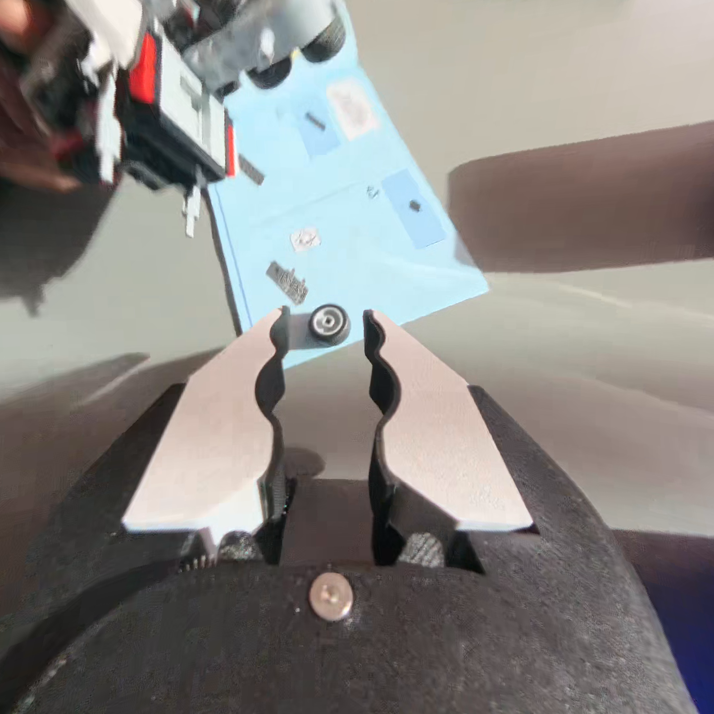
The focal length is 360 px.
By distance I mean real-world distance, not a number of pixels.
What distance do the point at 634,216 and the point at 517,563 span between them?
0.192 m

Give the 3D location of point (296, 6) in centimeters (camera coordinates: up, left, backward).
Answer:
(12.0, 2.1, -11.9)

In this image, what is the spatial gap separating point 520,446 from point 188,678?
7.1 cm

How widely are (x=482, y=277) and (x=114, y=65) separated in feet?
0.569

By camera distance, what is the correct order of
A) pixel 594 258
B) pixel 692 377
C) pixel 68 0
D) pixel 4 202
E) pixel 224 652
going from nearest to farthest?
1. pixel 224 652
2. pixel 68 0
3. pixel 692 377
4. pixel 594 258
5. pixel 4 202

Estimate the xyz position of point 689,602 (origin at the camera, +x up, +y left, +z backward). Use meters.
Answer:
(-0.082, -0.112, -0.134)

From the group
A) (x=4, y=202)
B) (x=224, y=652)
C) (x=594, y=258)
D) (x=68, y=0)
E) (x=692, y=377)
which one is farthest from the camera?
(x=4, y=202)

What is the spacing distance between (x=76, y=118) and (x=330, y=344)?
140 millimetres

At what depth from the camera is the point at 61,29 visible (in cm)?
12.4

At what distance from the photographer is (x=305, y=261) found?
0.204 meters

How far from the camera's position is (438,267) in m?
0.190

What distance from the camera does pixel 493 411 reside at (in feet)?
0.301

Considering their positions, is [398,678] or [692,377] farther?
[692,377]

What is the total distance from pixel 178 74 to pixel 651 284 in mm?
215

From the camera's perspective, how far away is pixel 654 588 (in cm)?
13.7

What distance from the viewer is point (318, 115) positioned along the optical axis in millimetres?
239

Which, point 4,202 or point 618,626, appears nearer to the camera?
point 618,626

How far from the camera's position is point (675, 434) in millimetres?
151

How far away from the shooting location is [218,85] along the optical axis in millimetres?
141

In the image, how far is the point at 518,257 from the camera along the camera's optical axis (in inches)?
7.31

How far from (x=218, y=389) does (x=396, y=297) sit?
0.119 metres

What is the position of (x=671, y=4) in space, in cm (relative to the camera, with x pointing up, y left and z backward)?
(21.2, -18.7, -22.5)

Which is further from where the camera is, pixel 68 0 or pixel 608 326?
pixel 608 326
